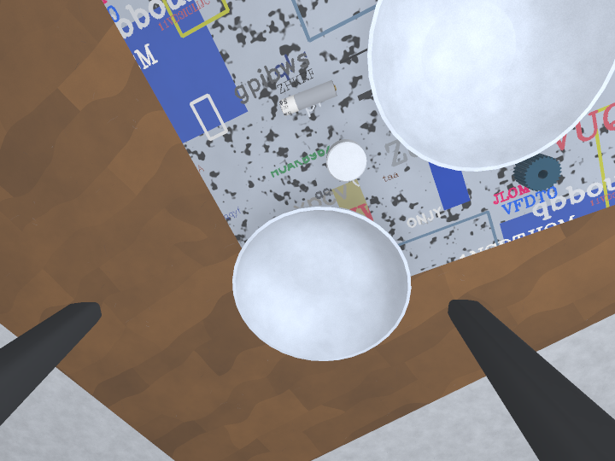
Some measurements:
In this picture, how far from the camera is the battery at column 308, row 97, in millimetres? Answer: Roughly 310 millimetres.
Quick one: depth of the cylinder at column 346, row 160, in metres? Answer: Looks like 0.324 metres.
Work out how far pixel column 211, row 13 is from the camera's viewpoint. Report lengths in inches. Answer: 11.9 inches, roughly.
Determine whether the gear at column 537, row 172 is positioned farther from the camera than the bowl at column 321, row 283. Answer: no
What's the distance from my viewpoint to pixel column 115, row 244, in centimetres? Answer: Looks like 39.3 centimetres.
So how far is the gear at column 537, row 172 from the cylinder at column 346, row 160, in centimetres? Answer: I get 17.2 centimetres.
